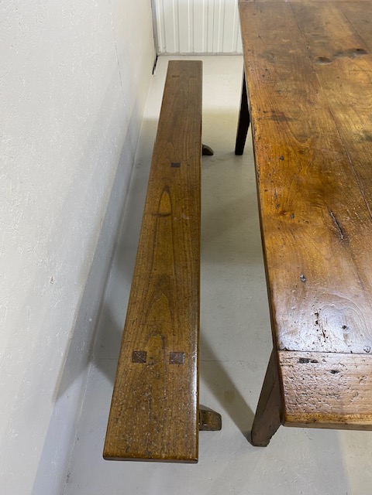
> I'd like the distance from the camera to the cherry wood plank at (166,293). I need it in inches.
roughly 73.1 inches
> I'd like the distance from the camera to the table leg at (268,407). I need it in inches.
roughly 70.9 inches
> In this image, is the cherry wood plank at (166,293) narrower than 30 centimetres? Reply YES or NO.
YES
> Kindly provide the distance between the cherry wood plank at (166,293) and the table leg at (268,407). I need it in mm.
roughly 527 millimetres
